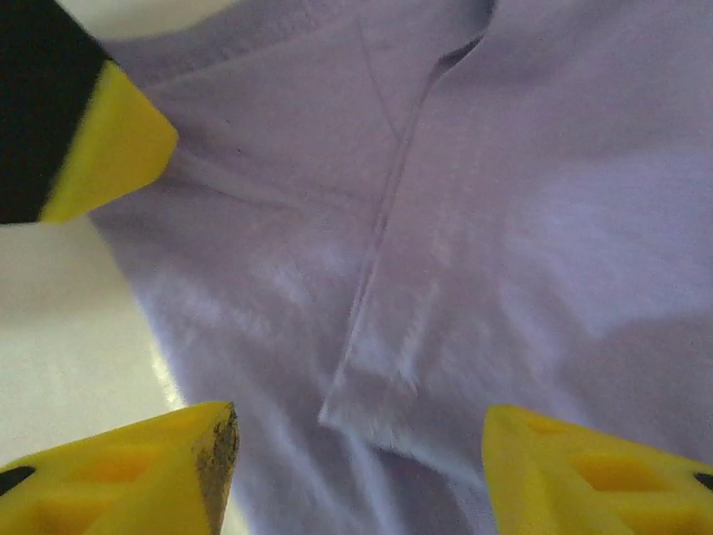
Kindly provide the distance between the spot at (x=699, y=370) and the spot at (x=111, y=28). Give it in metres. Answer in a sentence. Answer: The vector from the spot at (x=699, y=370) to the spot at (x=111, y=28) has a length of 0.227 metres.
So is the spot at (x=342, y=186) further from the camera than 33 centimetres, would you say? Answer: No.
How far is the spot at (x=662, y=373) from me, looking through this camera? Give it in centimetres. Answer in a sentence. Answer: In camera coordinates, the spot at (x=662, y=373) has a depth of 12.4 centimetres.
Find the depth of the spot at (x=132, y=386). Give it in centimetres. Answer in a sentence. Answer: The spot at (x=132, y=386) sits 14.0 centimetres from the camera.
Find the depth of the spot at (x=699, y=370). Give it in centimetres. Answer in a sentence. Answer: The estimated depth of the spot at (x=699, y=370) from the camera is 12.3 centimetres.
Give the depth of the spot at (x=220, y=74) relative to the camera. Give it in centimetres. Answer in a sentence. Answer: From the viewpoint of this photo, the spot at (x=220, y=74) is 15.5 centimetres away.
